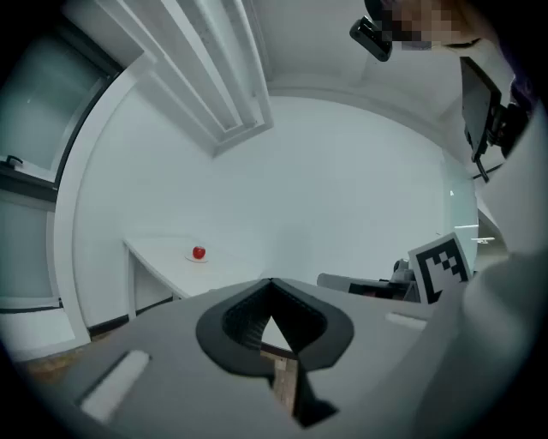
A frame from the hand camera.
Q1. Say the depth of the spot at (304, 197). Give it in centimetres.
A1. around 96.7 centimetres

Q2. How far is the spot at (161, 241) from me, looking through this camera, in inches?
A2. around 29.3 inches

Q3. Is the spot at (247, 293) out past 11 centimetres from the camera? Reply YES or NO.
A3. NO

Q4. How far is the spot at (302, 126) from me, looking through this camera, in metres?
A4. around 1.047 metres

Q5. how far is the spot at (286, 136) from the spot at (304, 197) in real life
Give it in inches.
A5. around 23.7 inches

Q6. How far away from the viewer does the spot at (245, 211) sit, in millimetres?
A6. around 1034 millimetres

